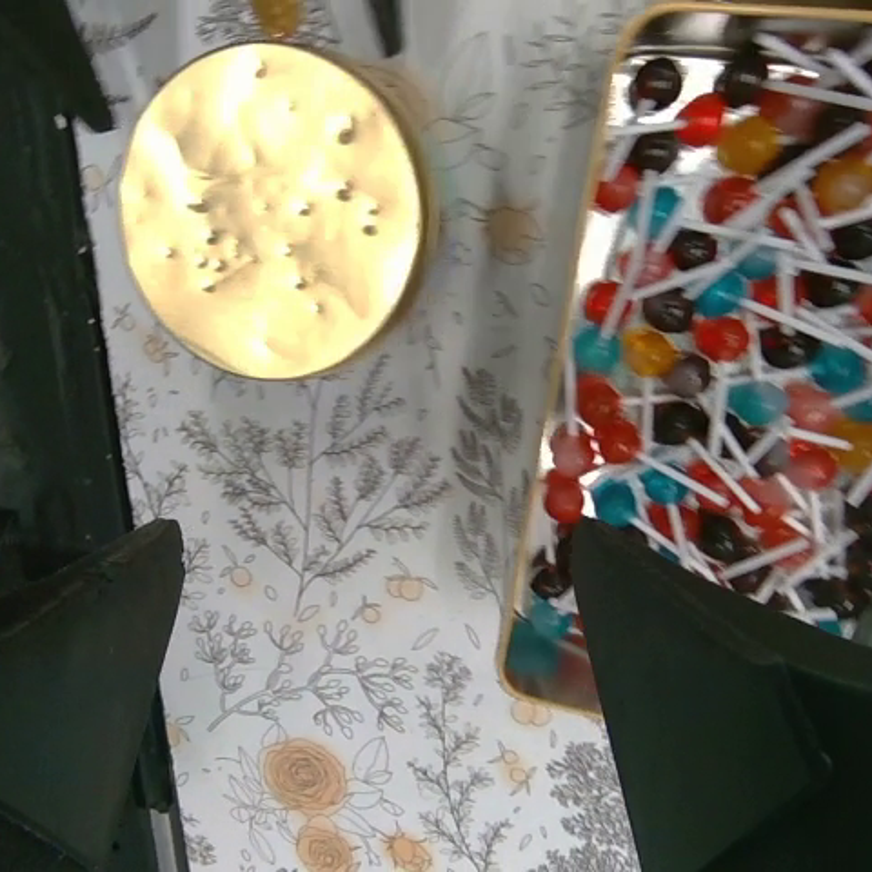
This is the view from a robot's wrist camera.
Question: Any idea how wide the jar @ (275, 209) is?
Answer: Best guess: 0.081 meters.

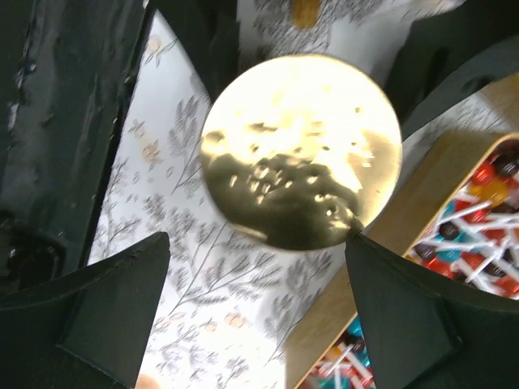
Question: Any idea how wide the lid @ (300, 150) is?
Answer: Best guess: 0.080 meters.

